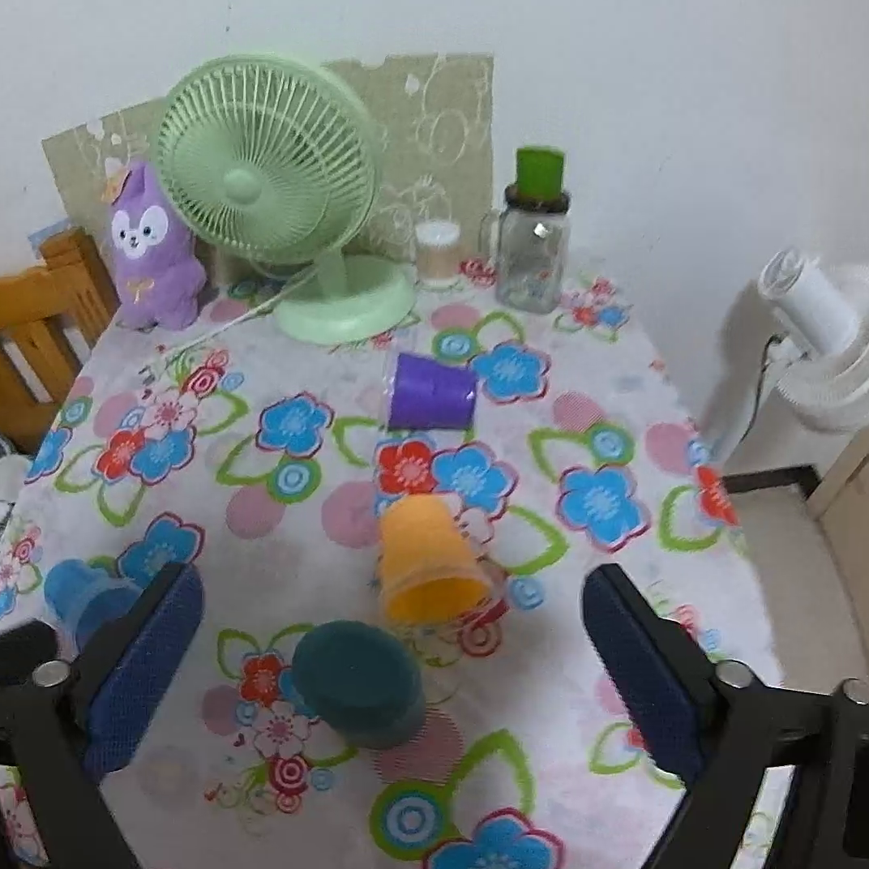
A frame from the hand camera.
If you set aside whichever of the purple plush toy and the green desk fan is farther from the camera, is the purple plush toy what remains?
No.

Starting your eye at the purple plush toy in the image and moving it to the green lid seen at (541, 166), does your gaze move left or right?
Right.

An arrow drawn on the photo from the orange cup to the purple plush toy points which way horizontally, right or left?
Left.

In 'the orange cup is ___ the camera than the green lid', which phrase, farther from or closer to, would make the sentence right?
Closer to.

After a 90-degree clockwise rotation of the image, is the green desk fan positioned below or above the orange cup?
Above.

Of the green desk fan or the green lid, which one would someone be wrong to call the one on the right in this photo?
The green desk fan.

